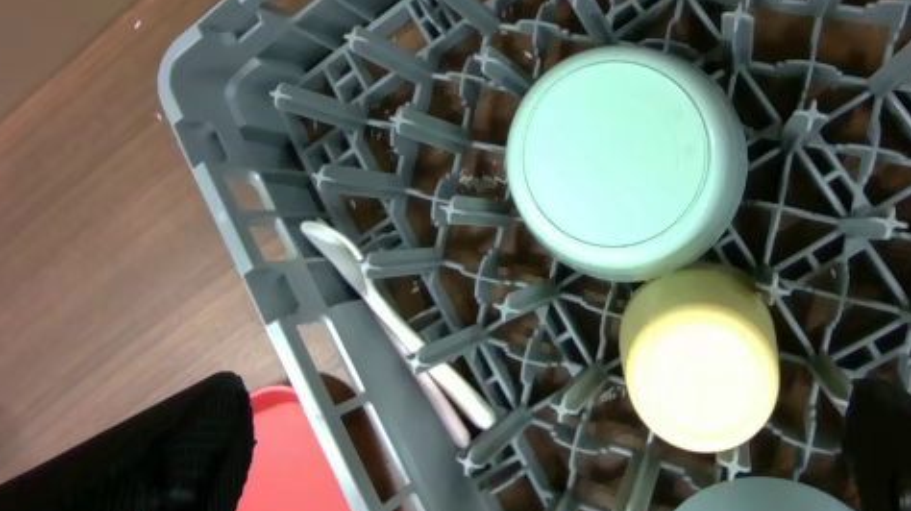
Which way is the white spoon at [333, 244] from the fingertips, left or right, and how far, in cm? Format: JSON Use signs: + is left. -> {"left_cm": 12.4}
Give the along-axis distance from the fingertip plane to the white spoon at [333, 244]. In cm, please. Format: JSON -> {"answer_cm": 23.4}
